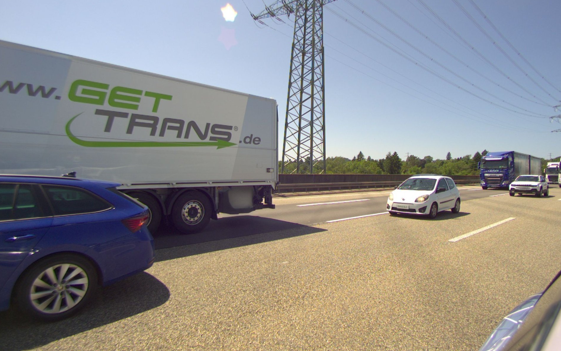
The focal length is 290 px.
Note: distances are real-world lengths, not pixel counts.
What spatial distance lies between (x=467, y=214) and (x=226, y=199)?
9.27 m

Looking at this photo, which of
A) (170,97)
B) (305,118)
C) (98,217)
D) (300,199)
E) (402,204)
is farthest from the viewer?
(305,118)

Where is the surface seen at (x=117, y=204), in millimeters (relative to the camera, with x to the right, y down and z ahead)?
(-1931, 330, 3474)

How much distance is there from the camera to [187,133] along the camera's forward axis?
23.2 feet

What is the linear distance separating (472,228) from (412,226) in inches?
61.1

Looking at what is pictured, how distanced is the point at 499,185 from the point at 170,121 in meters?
33.7

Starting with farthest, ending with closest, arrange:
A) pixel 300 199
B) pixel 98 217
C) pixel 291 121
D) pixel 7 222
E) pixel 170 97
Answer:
pixel 291 121
pixel 300 199
pixel 170 97
pixel 98 217
pixel 7 222

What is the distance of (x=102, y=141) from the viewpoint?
5.89 metres

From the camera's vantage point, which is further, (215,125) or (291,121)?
(291,121)

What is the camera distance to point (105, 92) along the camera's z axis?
5.94 metres

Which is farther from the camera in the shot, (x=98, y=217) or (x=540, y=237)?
(x=540, y=237)

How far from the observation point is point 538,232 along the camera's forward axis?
25.3 feet

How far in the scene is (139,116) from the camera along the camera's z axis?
6342 millimetres

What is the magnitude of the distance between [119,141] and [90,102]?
0.87 metres

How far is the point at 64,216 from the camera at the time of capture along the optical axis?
307 centimetres

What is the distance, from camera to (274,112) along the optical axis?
8.85m

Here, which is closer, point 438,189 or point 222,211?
point 222,211

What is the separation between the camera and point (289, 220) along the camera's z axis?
937 centimetres

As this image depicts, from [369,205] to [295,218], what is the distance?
18.2 ft

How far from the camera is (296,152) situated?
199 ft

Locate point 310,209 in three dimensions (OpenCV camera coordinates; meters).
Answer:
(1.24, 1.36, 12.35)

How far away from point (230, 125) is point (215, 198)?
6.51ft

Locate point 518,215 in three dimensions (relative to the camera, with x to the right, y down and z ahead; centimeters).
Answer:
(886, 142, 1103)
